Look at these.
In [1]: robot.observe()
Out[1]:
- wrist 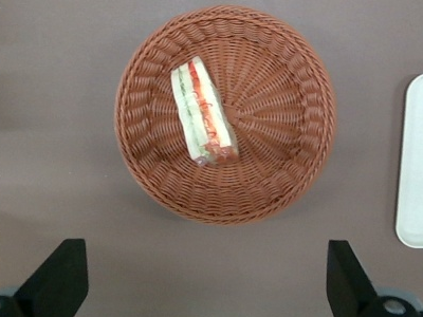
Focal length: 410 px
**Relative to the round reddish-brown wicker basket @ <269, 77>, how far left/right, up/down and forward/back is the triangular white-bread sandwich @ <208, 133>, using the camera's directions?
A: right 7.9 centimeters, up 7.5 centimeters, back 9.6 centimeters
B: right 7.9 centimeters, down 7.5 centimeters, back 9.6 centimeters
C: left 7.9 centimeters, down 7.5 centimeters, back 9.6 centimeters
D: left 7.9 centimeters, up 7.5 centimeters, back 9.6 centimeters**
C

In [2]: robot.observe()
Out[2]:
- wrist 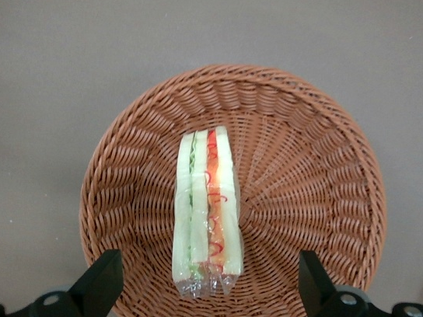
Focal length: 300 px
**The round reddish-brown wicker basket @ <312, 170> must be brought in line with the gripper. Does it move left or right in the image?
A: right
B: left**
B

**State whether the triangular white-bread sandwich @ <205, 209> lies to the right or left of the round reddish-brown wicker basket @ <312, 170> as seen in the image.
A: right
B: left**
B

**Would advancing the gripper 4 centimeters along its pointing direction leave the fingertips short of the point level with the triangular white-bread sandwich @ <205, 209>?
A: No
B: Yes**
B

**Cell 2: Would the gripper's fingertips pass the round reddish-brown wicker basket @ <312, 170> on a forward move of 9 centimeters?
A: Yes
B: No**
B

